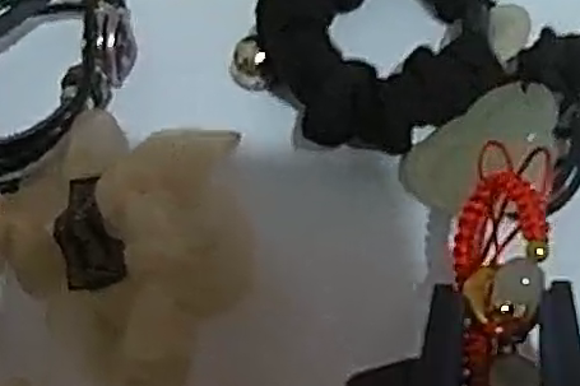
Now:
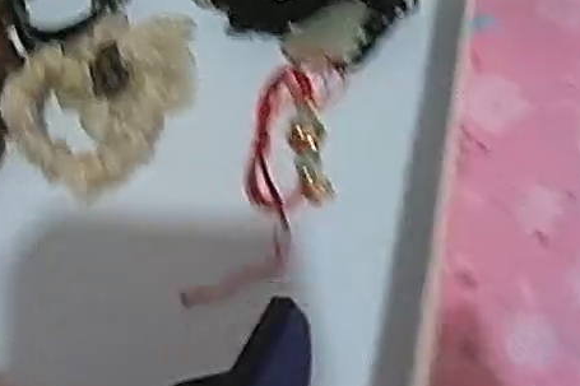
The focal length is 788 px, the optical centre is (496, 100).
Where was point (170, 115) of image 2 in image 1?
[206, 320]
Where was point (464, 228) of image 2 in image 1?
out of view
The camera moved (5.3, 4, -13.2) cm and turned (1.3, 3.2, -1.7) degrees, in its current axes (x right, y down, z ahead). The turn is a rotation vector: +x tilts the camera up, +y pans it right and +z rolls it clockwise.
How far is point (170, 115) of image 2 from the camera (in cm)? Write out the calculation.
Match in image 1: (206, 320)
Lens distortion: too large to triangulate
Depth by eye ≈ 27.9 cm
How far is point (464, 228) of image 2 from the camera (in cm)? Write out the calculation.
Match in image 1: out of view, so can't triangulate
Depth by eye ≈ 24.9 cm
